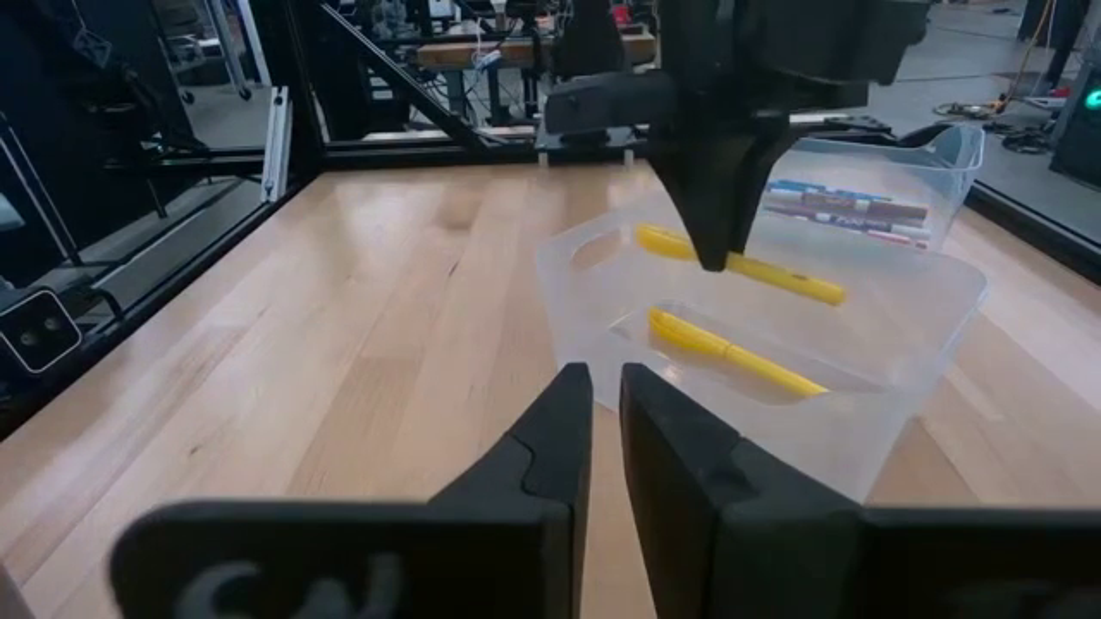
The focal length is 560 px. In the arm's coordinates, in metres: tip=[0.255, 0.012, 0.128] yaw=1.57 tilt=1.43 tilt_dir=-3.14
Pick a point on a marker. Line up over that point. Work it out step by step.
Marker: pixel (756, 272)
Spot straight below the gripper: below the image
Offset right in the image ~ 0.097 m
Offset up in the image ~ 0.182 m
Image right, in the arm's axes = (cos(yaw), sin(yaw)) = (cos(1.57), sin(1.57)) = (0.001, 1.000)
Image up, in the arm's axes = (-sin(yaw), cos(yaw)) = (-1.000, 0.001)
Move = offset right * image right + offset up * image up = 0.097 * (0.001, 1.000) + 0.182 * (-1.000, 0.001) = (-0.182, 0.097) m
Goal = tip + move = (0.255, 0.012) + (-0.182, 0.097) = (0.073, 0.109) m
Distance to move = sqrt((-0.182)**2 + 0.097**2) = 0.206 m
Lined up before moving (within 0.02 m)? 0.206 >= 0.02, so no
